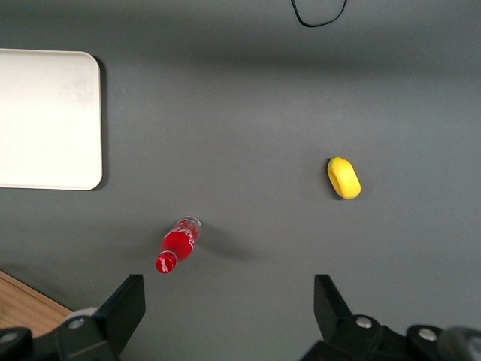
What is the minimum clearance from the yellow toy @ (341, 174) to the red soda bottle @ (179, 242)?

10.6 inches

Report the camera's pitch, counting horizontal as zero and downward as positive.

83 deg

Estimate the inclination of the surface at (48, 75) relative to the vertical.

90 deg

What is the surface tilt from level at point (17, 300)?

83 deg

